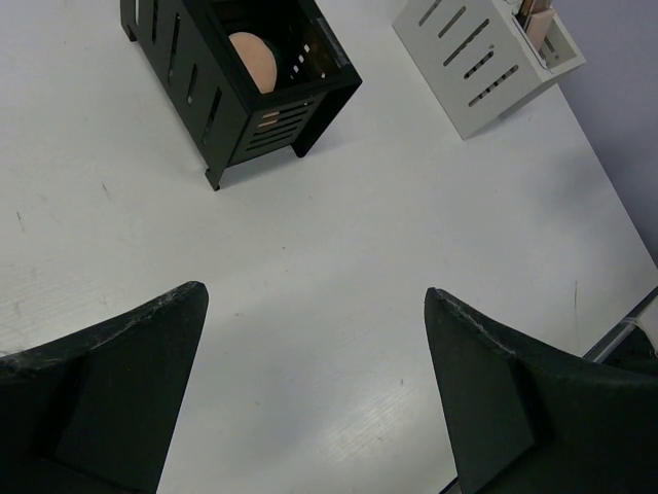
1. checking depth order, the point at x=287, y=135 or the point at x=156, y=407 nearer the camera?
The point at x=156, y=407
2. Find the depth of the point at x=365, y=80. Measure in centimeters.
50.2 centimeters
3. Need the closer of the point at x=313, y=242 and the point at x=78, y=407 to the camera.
The point at x=78, y=407
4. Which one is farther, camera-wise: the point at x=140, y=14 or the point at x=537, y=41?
The point at x=537, y=41
